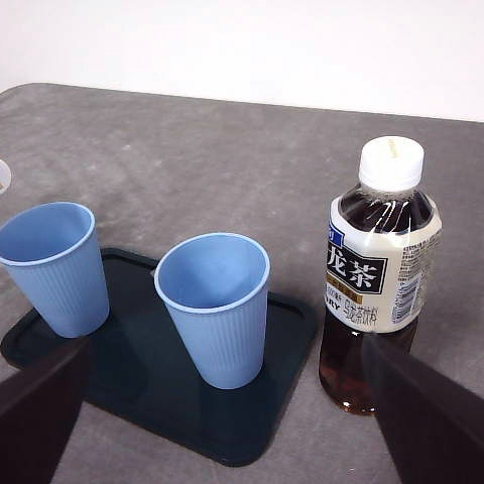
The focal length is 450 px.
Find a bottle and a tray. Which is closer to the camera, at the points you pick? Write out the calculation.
Bottle: at (384, 227), depth ≈ 23.5 cm
Tray: at (147, 382), depth ≈ 37.9 cm
Depths: 23.5 < 37.9
Answer: bottle
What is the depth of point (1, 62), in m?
0.965
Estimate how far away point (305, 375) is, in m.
0.371
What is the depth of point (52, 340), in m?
0.426
